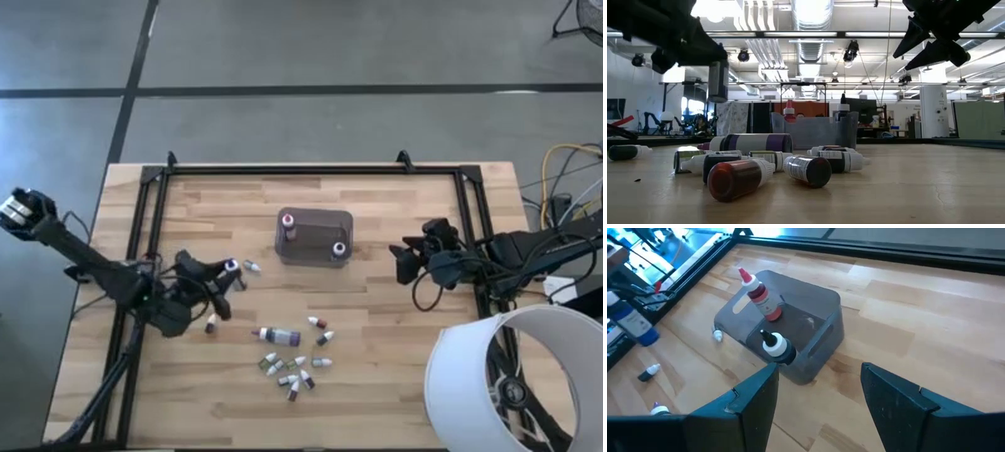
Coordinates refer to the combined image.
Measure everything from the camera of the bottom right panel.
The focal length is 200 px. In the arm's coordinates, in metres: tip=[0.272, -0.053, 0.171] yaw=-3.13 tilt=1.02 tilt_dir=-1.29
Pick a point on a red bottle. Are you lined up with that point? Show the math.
Red bottle: pixel (759, 296)
Going straight down, the gripper lands at: (872, 432)
Offset right in the picture: about -0.144 m
Offset up in the picture: about 0.217 m
Picture right, in the arm's axes = (cos(yaw), sin(yaw)) = (cos(-3.13), sin(-3.13)) = (-1.000, -0.012)
Picture up, in the arm's axes = (-sin(yaw), cos(yaw)) = (0.012, -1.000)
Move = offset right * picture right + offset up * picture up = -0.144 * (-1.000, -0.012) + 0.217 * (0.012, -1.000) = (0.147, -0.215) m
Goal = tip + move = (0.272, -0.053) + (0.147, -0.215) = (0.419, -0.268) m
Length of the move = sqrt(0.147^2 + (-0.215)^2) = 0.260 m
Lined up (within 0.02 m)? 0.260 >= 0.02, so no
